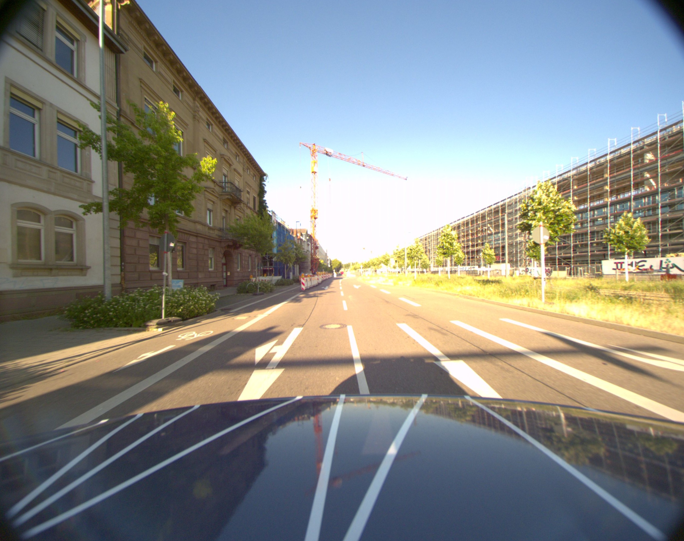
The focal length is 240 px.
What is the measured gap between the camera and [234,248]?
77.5 feet

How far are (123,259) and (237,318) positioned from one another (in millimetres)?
6995

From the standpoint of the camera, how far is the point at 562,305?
7.52 m

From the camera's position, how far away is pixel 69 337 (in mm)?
6425

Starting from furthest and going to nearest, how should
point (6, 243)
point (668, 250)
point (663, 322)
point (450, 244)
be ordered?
point (668, 250)
point (450, 244)
point (6, 243)
point (663, 322)

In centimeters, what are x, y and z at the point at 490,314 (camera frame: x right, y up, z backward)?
(516, -153, -837)

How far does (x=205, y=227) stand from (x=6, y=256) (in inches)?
455

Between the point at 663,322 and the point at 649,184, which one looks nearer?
the point at 663,322

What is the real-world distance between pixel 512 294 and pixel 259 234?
57.3 ft

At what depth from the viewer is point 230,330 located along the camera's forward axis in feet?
24.7

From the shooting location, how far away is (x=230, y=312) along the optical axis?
37.3 feet

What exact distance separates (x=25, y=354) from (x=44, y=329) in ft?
9.46

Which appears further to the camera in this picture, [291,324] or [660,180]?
[660,180]

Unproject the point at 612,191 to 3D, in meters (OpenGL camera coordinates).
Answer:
(49.37, 14.41, -44.21)

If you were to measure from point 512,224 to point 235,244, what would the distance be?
2712 inches

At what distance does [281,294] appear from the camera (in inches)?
744

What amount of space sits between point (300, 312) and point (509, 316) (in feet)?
25.3

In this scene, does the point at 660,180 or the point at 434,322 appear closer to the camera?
the point at 434,322

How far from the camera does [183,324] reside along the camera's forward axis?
8399 mm

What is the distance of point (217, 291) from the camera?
65.3 feet

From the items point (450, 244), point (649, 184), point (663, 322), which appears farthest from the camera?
point (649, 184)

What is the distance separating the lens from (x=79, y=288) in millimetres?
9807

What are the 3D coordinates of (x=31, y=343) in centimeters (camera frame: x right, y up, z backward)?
(-756, -178, -590)
